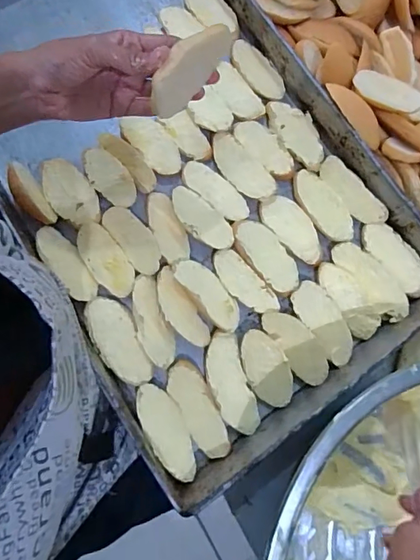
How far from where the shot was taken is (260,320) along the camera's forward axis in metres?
0.502

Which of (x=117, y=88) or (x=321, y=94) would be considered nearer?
(x=117, y=88)

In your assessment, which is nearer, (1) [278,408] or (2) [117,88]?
(2) [117,88]

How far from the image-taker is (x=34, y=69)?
318mm

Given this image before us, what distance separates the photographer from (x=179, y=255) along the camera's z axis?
495mm

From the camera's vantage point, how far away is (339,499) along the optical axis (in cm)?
50.4

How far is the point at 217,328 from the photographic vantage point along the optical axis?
0.489m

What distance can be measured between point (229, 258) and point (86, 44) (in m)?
0.267

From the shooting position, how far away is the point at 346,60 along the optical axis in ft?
1.566

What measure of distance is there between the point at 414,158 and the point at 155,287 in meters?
0.318

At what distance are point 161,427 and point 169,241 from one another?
0.609 ft

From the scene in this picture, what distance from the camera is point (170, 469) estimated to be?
0.462m

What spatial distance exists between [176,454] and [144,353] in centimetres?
9.9

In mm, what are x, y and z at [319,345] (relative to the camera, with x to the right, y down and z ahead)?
(112, 62, 485)

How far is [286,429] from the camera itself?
45.0 centimetres

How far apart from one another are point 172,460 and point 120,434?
61 mm

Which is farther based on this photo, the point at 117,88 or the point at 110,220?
the point at 110,220

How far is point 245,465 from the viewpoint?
44.0 cm

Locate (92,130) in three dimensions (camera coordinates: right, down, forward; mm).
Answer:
(-139, -178, 503)

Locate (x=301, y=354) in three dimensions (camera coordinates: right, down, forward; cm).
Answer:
(9.5, 7.2, 48.9)

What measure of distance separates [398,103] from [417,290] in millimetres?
211
